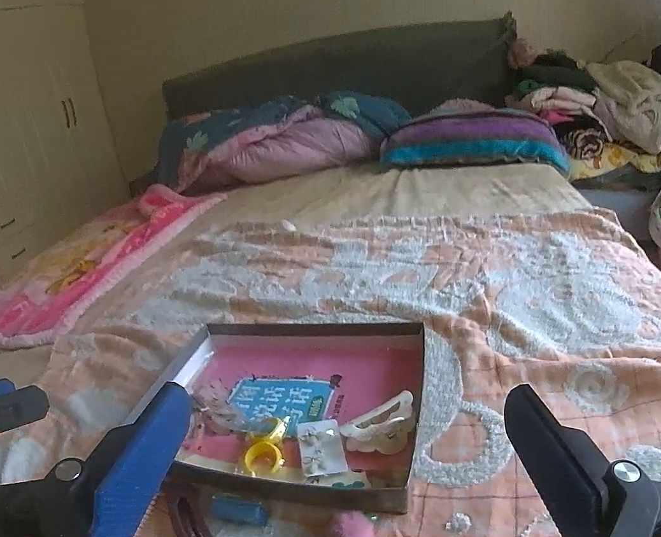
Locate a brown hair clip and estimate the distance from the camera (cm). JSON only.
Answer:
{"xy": [191, 533], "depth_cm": 27.0}

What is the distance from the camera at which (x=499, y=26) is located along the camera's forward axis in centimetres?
168.5

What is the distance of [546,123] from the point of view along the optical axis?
1.172m

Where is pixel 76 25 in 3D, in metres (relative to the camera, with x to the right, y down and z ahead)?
(-1.973, -1.873, 2.086)

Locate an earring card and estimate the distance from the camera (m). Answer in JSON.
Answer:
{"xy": [321, 443], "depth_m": 0.340}

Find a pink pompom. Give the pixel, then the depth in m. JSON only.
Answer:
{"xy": [346, 530], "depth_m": 0.242}

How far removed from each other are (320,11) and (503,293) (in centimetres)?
217.8

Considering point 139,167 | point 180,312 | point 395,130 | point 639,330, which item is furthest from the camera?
point 139,167

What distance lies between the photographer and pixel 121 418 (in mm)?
420

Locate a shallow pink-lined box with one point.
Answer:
(416, 371)

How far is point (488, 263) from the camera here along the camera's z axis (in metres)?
0.614

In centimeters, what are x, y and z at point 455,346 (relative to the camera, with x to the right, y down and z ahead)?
(14.9, 9.3, 44.4)

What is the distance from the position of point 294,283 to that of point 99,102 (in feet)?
9.294

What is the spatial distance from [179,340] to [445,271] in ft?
1.417

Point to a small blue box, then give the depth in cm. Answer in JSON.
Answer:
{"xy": [237, 511], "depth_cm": 27.3}

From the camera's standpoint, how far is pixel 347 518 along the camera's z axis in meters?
0.250

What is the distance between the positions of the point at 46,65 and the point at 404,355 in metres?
2.989

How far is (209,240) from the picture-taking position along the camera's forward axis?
36.01 inches

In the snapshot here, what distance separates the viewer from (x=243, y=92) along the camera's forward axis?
213.9 cm

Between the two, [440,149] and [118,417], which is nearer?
[118,417]

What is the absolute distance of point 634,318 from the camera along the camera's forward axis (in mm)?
393

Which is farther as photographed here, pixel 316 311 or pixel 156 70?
pixel 156 70
